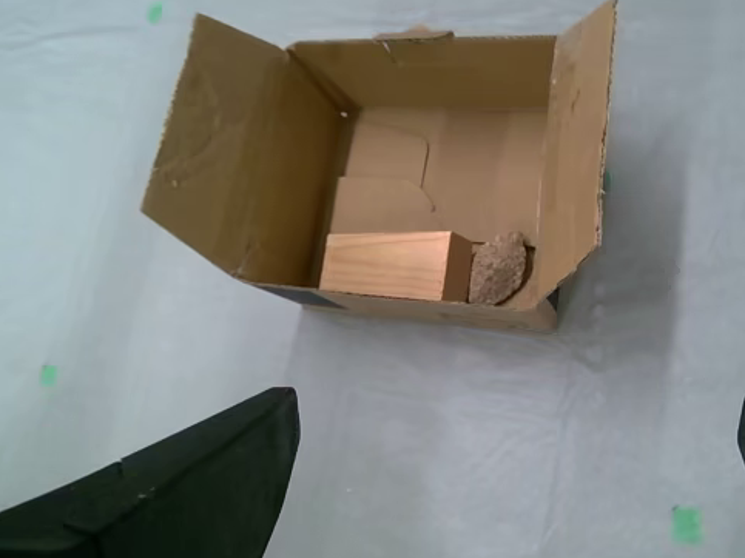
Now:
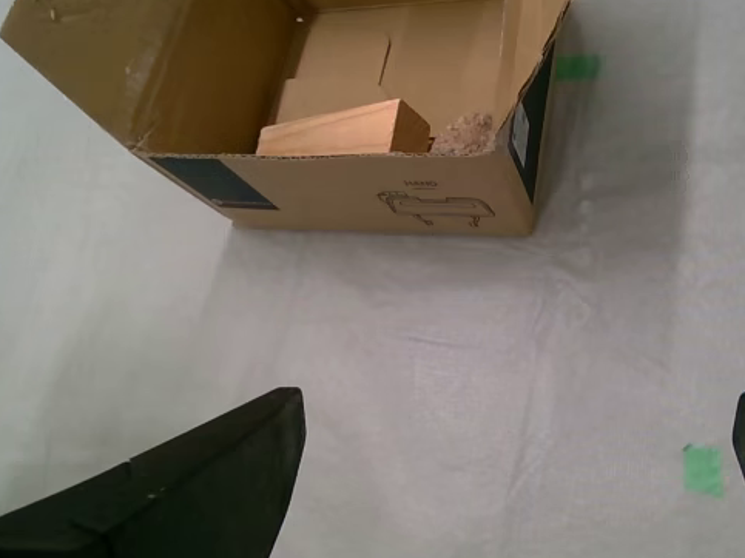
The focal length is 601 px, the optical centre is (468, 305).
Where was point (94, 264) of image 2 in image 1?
[180, 335]
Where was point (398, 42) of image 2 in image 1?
[436, 145]
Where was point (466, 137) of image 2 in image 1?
[502, 254]
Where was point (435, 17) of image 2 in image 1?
[467, 125]
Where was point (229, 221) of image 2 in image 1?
[299, 305]
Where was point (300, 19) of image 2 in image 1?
[344, 114]
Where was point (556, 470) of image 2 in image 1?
[577, 522]
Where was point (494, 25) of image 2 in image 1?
[519, 138]
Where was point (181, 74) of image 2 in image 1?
[263, 201]
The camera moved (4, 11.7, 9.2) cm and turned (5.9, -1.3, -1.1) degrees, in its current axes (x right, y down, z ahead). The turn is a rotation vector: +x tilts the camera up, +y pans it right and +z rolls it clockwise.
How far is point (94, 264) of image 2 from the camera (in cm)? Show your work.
Same point in image 1: (180, 335)
Lens distortion: small
Without the rotation = (180, 335) rotated by (-5.9, 1.3, 1.1) degrees = (193, 391)
Parallax in y = 391 − 264 = 127 px
Pixels from centre = 391 − 305 = 86 px
Depth = (focal length × move down − pixels from centre × move ahead) ÷ parallax = (601 × 11.7 − 86 × 9.2) ÷ 127 = (7031.7 − 791.2) ÷ 127 = 6240.5 ÷ 127 = 49.1 cm
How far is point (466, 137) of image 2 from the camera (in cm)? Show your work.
Same point in image 1: (502, 254)
Lens distortion: small
Without the rotation = (502, 254) rotated by (-5.9, 1.3, 1.1) degrees = (516, 317)
Parallax in y = 317 − 137 = 180 px
Pixels from centre = 317 − 305 = 12 px
Depth = (focal length × move down − pixels from centre × move ahead) ÷ parallax = (601 × 11.7 − 12 × 9.2) ÷ 180 = (7031.7 − 110.4) ÷ 180 = 6921.3 ÷ 180 = 38.5 cm
